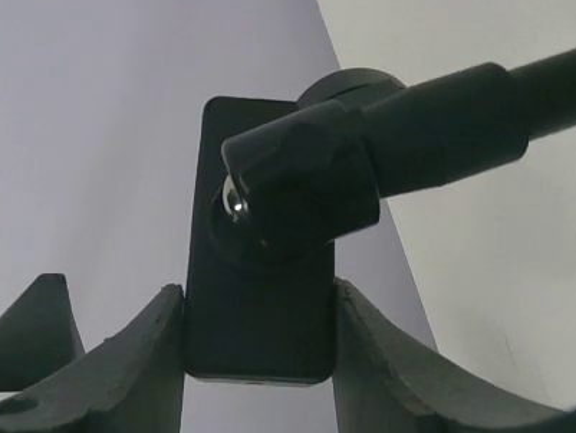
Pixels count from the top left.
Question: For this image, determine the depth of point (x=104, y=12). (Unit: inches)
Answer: 28.1 inches

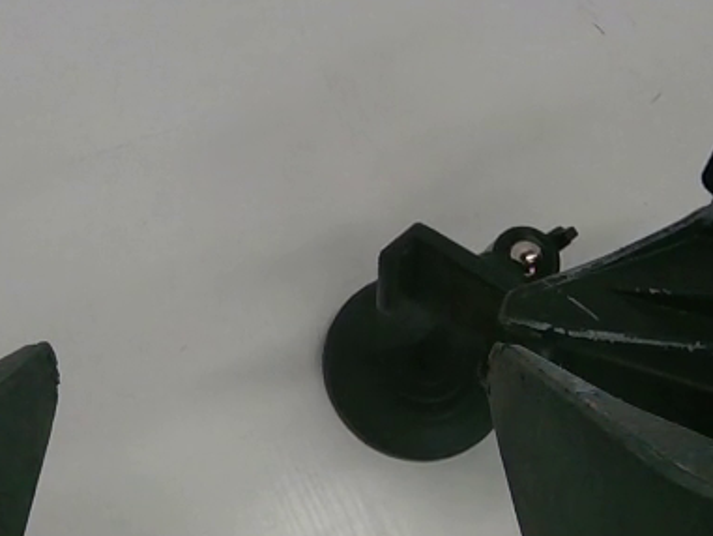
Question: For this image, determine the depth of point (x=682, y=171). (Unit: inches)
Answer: 21.1 inches

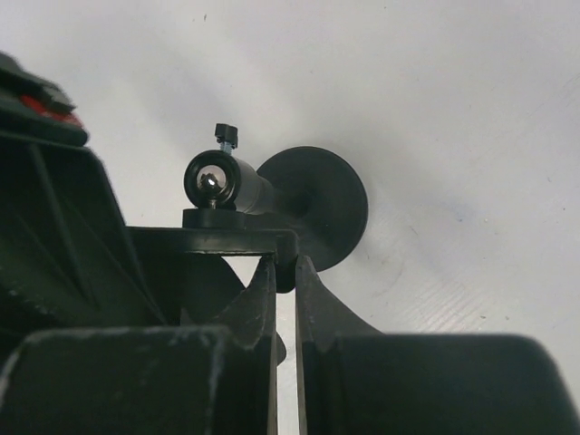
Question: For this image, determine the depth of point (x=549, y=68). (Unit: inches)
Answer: 10.6 inches

